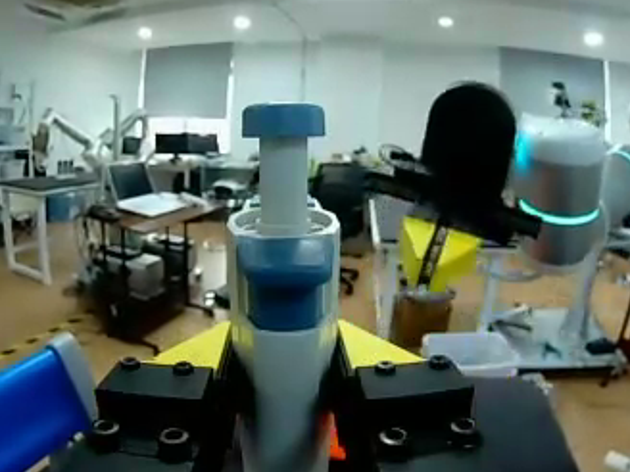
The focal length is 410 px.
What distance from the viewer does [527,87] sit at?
4640 millimetres

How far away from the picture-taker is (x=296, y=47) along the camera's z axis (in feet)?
16.708

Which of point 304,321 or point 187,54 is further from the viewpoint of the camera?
point 187,54

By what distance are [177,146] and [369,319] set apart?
417.2 cm

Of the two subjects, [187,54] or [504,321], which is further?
[187,54]

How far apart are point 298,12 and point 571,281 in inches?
154.85

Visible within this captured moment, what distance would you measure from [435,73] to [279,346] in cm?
538.7

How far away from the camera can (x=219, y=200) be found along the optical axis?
8.292 ft

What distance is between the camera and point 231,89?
5.431 meters

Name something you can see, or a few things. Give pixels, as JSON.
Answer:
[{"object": "white-and-blue plastic pipette", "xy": [281, 271]}]

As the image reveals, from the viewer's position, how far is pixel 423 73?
4.828 meters

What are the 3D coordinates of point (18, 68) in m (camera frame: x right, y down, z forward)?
(-3.555, -1.894, 3.619)

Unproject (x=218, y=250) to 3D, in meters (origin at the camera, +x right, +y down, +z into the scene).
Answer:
(-0.940, 0.153, 3.915)

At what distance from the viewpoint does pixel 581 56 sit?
14.252 ft

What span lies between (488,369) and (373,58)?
429.8 centimetres

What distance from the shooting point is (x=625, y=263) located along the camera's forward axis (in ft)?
12.289

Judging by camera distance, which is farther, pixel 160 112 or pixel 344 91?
pixel 160 112

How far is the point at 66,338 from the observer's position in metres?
0.260
